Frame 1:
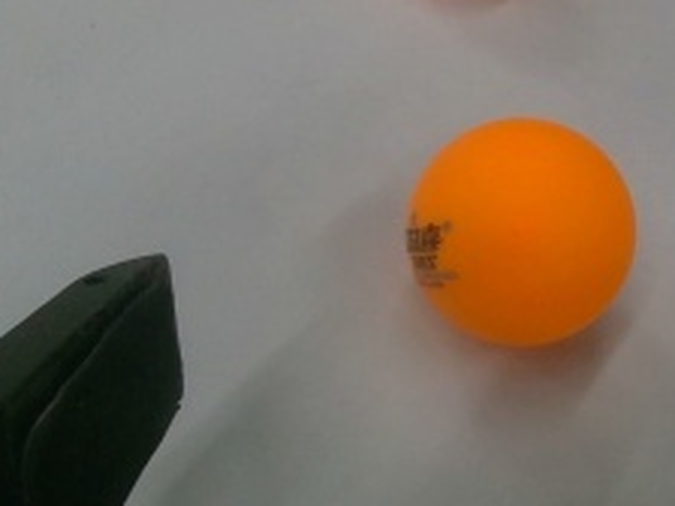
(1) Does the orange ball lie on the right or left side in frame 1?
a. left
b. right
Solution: b. right
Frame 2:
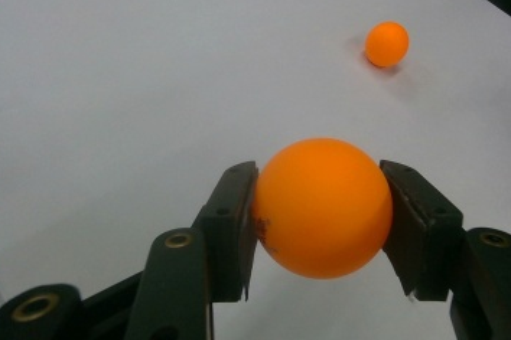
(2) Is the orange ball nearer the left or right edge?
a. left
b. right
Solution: b. right
